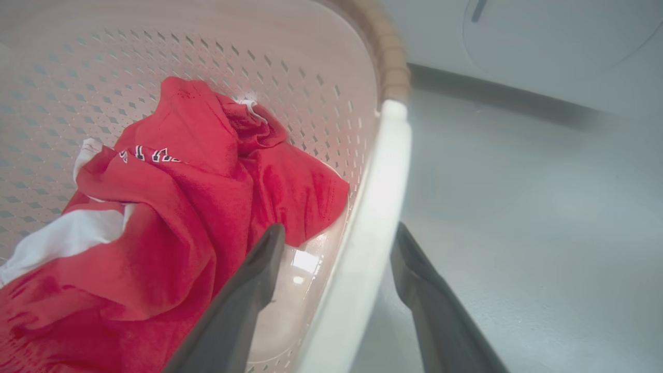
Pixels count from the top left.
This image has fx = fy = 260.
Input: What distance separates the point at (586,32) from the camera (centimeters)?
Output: 16.4 cm from the camera.
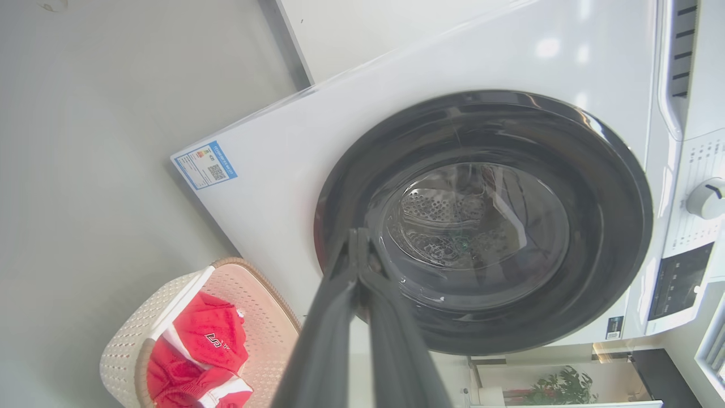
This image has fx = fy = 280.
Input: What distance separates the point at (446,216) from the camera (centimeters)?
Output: 45.3 cm from the camera.
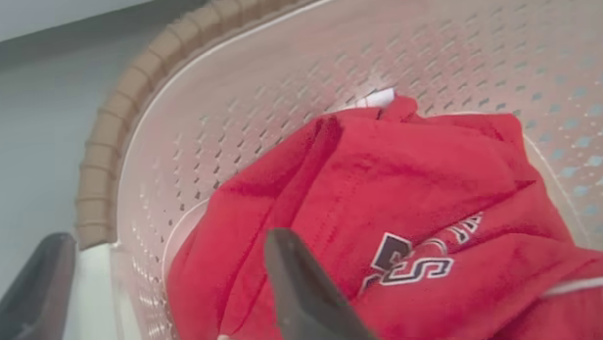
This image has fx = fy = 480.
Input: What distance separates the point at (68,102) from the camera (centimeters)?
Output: 26.2 cm from the camera.
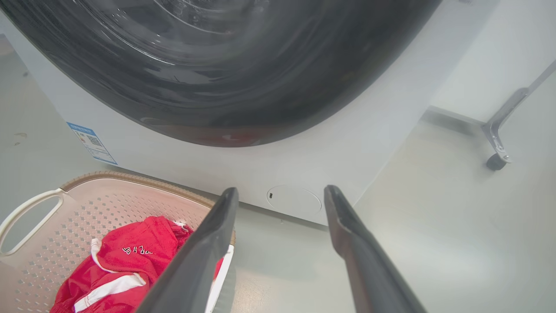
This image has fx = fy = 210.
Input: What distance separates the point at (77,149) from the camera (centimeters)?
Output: 54.3 cm from the camera.
